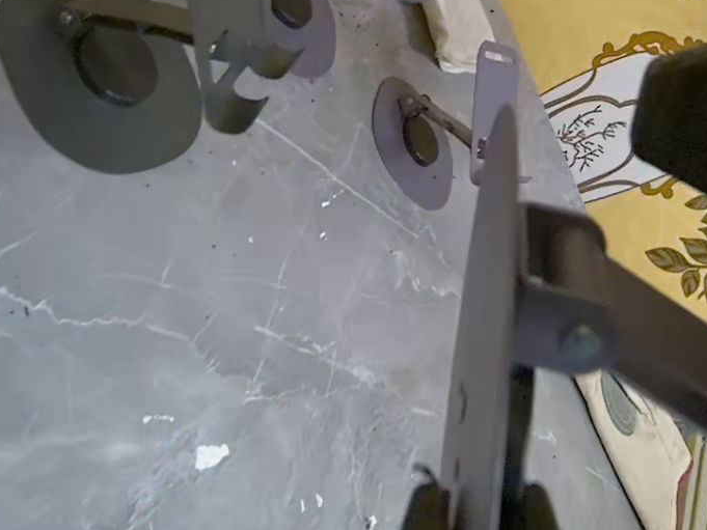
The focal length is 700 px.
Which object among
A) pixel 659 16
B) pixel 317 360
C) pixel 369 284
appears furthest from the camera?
pixel 659 16

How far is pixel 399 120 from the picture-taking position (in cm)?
44.5

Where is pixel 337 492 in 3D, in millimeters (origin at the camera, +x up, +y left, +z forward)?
(-89, 3, 329)

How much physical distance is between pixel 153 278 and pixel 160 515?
0.253 ft

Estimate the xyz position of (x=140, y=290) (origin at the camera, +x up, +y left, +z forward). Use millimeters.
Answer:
(-6, 76, 279)

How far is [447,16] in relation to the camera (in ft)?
1.746

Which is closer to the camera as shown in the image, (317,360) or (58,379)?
(58,379)

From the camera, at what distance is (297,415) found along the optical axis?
12.70 inches

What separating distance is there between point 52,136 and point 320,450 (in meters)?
0.163

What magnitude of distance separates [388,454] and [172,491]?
4.75 inches

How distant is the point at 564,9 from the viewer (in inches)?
26.51

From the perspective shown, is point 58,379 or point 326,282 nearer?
point 58,379

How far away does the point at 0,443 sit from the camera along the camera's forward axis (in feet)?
0.766

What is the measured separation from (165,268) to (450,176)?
9.43 inches

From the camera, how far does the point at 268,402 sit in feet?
1.024

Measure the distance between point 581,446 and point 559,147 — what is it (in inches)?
10.76

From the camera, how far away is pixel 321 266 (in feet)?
1.171

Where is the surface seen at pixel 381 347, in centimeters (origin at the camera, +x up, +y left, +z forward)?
(-3.8, -1.7, 37.5)

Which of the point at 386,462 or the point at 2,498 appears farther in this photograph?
the point at 386,462

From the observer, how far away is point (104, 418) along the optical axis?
0.258m

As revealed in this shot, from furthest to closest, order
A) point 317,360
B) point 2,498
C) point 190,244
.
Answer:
point 317,360 → point 190,244 → point 2,498

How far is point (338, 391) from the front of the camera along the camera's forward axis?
1.133 feet

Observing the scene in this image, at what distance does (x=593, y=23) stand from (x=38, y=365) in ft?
1.968
